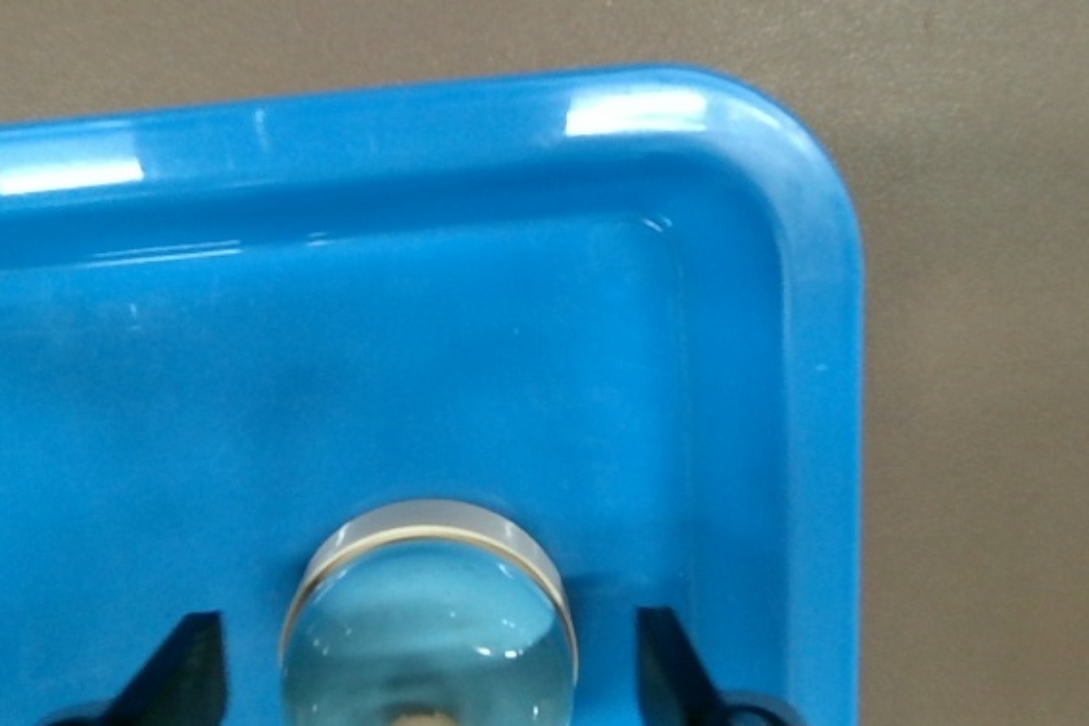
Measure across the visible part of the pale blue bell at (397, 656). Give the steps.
Physical size ≈ 5.8 cm
Endpoints: (281, 656), (579, 656)
Size in pixels = 579 - 281 = 298 px
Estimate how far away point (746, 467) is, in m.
0.143
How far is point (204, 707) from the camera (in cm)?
14.1
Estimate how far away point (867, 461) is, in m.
0.164
